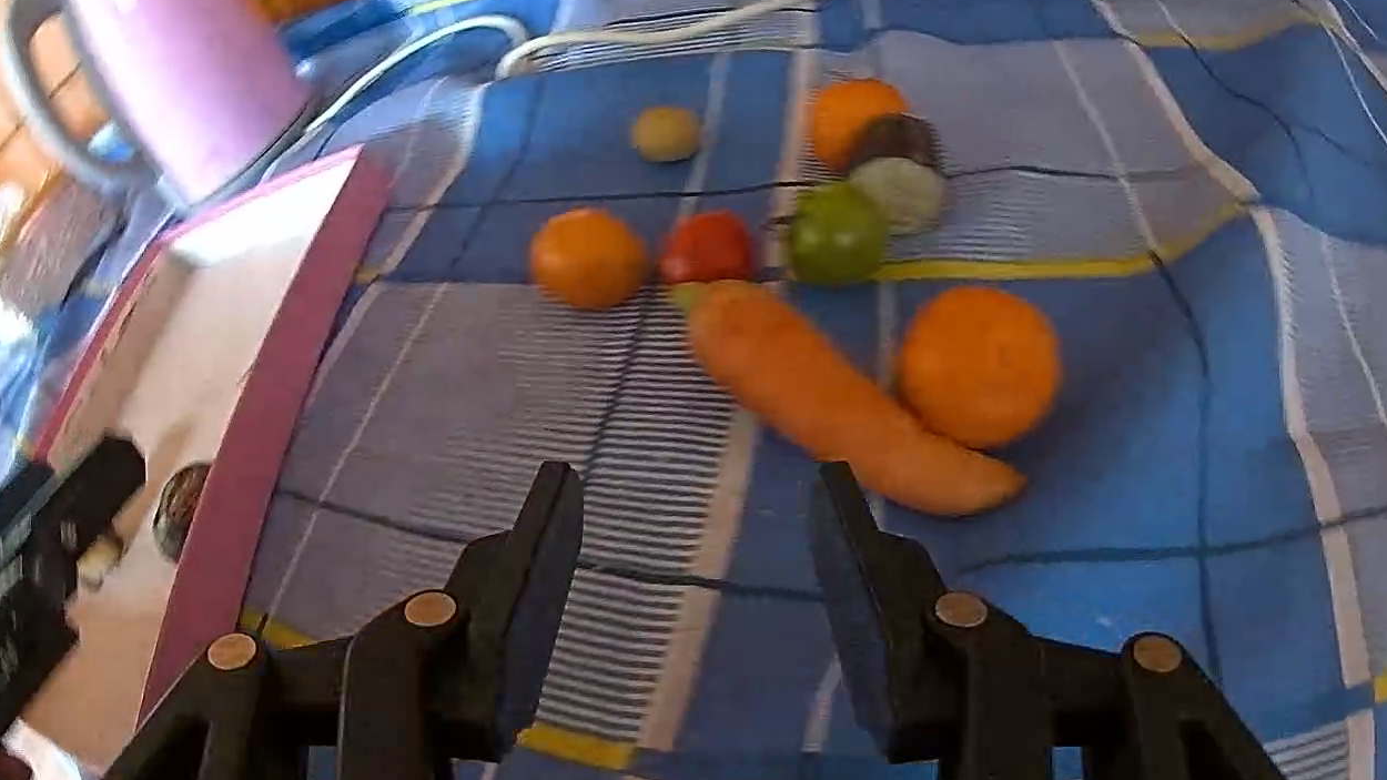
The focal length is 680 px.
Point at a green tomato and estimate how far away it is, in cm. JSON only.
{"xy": [833, 230], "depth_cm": 20.3}
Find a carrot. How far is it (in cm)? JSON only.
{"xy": [753, 345], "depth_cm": 17.8}
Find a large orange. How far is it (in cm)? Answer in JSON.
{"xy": [975, 355], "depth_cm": 15.3}
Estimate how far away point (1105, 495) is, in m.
0.139
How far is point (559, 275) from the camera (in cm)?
22.7
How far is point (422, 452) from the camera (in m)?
0.208
